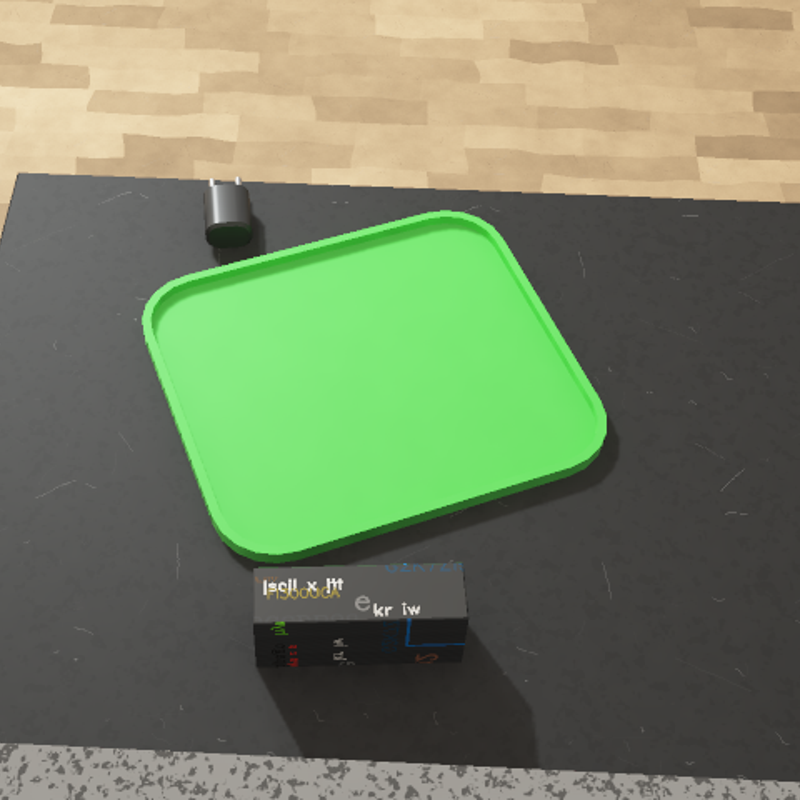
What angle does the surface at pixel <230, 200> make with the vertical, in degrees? 87
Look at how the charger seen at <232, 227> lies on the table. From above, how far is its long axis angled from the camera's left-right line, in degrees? 83
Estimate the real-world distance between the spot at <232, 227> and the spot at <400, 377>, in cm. 17
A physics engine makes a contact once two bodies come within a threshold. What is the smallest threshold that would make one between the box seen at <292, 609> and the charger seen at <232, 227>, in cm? 29
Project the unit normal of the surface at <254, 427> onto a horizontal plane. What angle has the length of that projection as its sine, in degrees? 0
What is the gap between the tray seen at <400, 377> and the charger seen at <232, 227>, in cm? 2
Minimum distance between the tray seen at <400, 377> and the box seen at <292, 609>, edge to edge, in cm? 3
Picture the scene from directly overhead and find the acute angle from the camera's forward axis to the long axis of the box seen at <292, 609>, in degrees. 83
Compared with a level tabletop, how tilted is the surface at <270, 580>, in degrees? 0
